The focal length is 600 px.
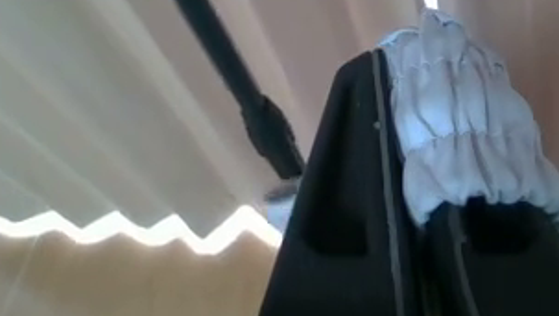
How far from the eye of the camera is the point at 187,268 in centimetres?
144.7

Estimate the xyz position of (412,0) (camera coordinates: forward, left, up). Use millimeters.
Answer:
(706, -163, 192)

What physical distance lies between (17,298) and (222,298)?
55.2 cm

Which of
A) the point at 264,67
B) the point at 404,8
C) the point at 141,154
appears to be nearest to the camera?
the point at 404,8

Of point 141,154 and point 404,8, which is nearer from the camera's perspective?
point 404,8

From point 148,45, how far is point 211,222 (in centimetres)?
59.0

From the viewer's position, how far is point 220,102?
101.6 centimetres

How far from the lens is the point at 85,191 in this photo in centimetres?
136.2

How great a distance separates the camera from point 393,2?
72.6cm

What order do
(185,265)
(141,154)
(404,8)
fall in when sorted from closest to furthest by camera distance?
(404,8), (141,154), (185,265)

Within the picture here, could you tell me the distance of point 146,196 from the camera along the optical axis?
1355mm

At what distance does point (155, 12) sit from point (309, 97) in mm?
261

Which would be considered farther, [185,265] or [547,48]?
[185,265]

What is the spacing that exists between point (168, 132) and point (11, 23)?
1.076ft

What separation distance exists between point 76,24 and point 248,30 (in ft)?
0.905

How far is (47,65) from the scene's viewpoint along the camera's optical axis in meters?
0.998

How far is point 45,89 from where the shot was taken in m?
1.060

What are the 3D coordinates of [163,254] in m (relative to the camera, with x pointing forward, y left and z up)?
(1.493, 0.268, -0.222)

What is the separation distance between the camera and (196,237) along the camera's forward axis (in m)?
1.482

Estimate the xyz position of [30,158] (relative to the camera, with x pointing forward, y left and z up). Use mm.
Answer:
(1279, 494, 5)

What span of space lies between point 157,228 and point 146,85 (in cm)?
57.9

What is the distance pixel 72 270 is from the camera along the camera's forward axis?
61.63 inches

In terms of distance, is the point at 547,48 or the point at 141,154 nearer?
the point at 547,48
